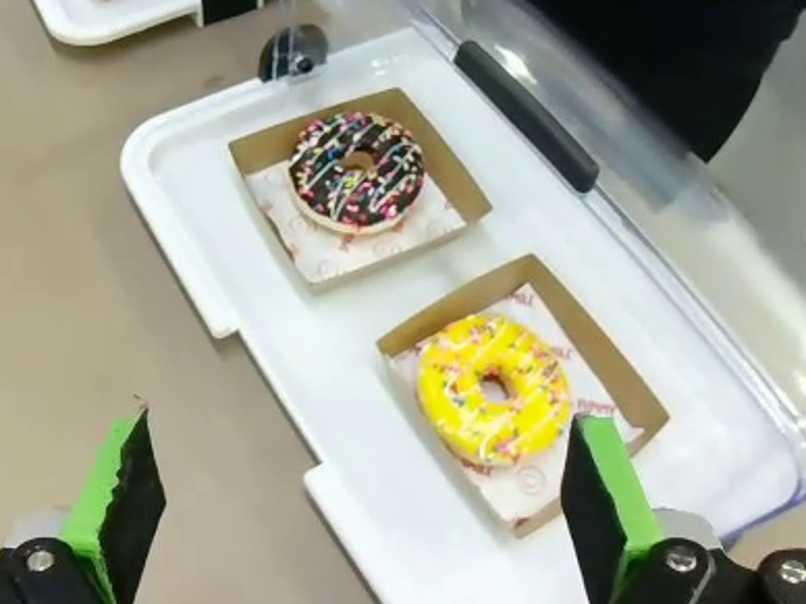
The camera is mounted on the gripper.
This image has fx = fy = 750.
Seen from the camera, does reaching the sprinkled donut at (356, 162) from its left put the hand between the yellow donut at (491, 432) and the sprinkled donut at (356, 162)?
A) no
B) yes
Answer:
A
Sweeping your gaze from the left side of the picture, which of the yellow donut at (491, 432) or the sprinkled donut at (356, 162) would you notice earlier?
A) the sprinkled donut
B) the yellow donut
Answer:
A
